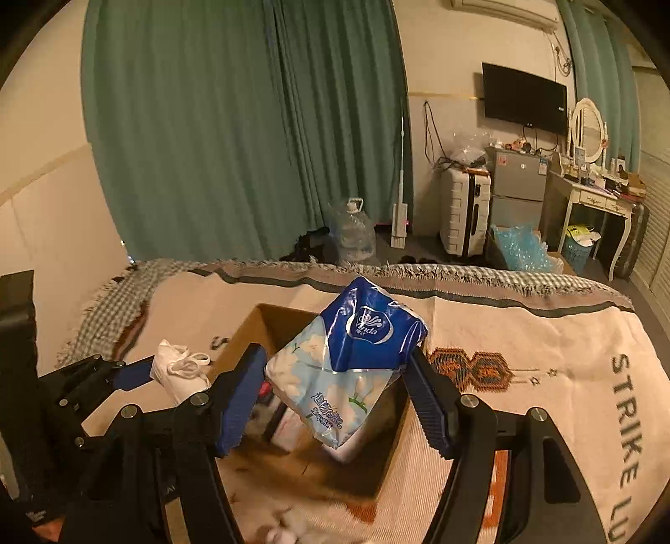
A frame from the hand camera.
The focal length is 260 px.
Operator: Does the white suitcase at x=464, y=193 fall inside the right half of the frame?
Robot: yes
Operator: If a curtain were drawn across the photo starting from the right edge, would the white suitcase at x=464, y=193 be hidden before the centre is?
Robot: yes
